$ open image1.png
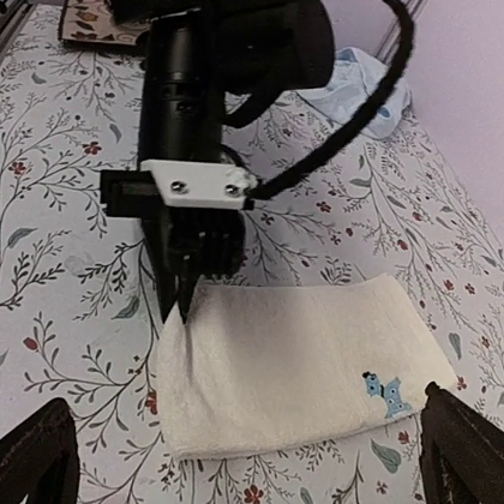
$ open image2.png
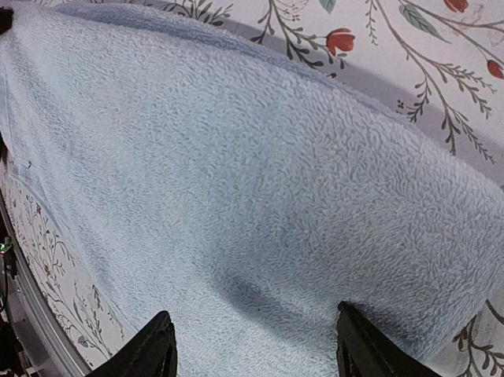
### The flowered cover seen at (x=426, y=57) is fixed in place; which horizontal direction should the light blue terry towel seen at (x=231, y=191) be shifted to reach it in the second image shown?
right

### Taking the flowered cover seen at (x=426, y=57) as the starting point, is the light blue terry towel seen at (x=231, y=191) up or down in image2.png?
down

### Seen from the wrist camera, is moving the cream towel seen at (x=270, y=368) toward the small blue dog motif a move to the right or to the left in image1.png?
right

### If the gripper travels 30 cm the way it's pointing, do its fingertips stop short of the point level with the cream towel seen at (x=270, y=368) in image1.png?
no

